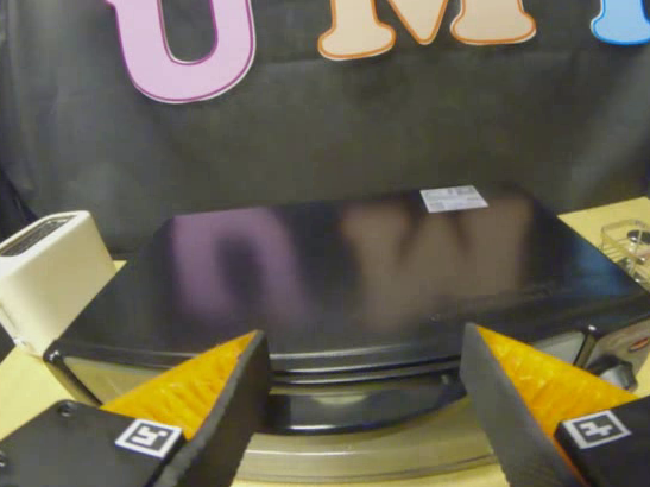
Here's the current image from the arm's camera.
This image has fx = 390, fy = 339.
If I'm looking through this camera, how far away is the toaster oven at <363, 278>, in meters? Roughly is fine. About 0.20 meters.
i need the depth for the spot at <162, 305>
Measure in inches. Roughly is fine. About 8 inches.
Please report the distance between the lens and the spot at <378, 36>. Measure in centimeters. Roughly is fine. About 49 centimeters.
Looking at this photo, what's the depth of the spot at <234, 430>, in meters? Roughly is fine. About 0.10 meters.
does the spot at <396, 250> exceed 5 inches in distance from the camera Yes.
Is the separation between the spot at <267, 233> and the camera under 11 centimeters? No.
